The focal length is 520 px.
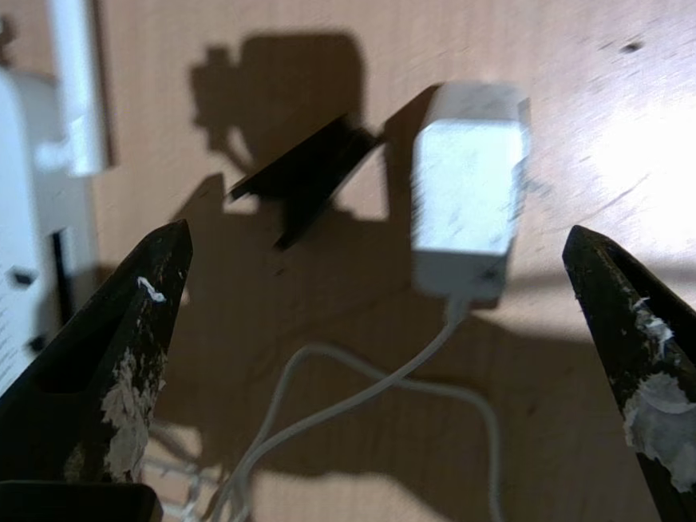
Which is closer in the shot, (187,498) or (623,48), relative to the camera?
(623,48)

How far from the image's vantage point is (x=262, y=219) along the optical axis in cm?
24.2

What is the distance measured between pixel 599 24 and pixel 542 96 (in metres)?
0.031

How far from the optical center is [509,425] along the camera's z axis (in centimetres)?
23.9

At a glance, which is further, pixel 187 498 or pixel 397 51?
pixel 187 498

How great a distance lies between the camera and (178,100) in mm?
237

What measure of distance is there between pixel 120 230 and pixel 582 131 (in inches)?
8.45

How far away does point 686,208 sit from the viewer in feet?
0.658

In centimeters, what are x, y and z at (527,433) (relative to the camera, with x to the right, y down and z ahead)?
(8.1, 7.8, 23.7)

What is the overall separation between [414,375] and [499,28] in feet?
0.499

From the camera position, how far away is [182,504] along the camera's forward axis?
29.4cm

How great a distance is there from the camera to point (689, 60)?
0.191 metres

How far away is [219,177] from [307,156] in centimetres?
5.0

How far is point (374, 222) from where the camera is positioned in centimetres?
23.2

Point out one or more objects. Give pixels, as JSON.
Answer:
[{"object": "adapter", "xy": [471, 185]}]

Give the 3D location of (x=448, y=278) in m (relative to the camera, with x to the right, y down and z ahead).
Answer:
(0.032, 0.006, 0.168)

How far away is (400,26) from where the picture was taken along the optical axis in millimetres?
212
